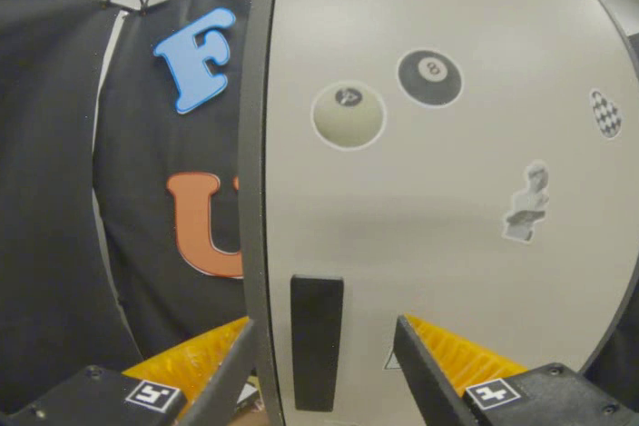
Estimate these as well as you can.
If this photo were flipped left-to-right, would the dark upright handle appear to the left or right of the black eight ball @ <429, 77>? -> Right
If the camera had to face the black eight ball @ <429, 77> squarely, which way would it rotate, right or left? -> Right
